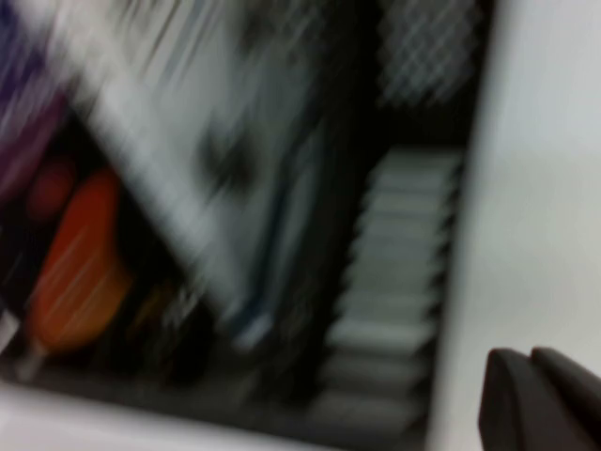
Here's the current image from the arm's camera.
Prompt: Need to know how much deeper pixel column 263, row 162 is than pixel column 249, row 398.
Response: 8.1 centimeters.

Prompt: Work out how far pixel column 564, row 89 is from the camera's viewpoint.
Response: 37.9 centimeters.

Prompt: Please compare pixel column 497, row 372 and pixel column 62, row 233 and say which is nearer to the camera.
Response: Pixel column 497, row 372.

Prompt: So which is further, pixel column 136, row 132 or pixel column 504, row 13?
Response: Pixel column 504, row 13.

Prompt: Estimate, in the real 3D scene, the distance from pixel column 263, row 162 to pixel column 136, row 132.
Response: 12.2 centimeters.

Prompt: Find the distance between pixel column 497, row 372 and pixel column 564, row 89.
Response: 32.7 centimeters.

